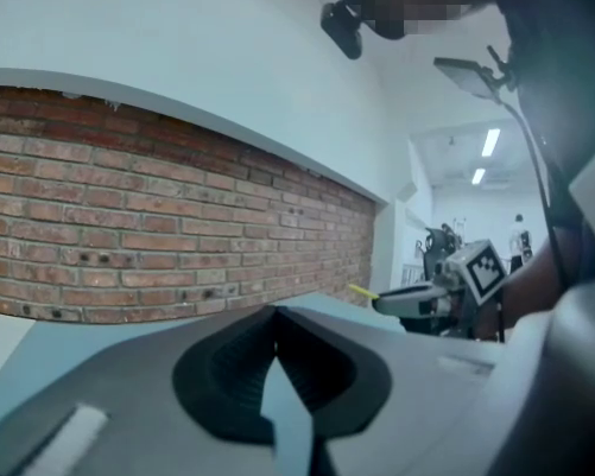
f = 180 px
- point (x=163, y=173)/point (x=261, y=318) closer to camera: Point (x=261, y=318).
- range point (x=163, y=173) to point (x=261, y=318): 54.8 cm.
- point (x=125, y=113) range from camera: 30.3 cm.
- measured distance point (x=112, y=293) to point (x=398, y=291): 68.3 cm.
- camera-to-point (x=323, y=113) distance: 75.0 cm.
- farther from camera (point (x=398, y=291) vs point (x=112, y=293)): Point (x=112, y=293).
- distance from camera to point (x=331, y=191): 107.3 cm.
